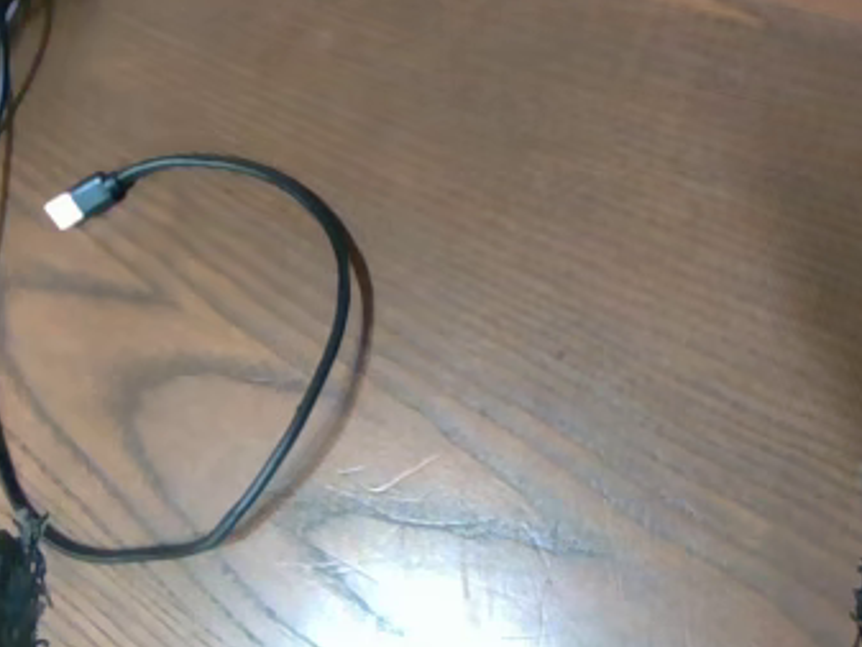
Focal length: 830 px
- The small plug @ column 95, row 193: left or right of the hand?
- In the photo, the small plug @ column 95, row 193 is found to the left of the gripper.
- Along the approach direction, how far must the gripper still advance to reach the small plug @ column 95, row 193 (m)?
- For the fingertips to be even with the small plug @ column 95, row 193, the arm must advance 0.277 m.
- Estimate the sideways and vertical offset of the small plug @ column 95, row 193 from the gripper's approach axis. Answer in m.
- The alignment correction needed for the small plug @ column 95, row 193 in the gripper frame is 0.150 m left and 0.037 m down.
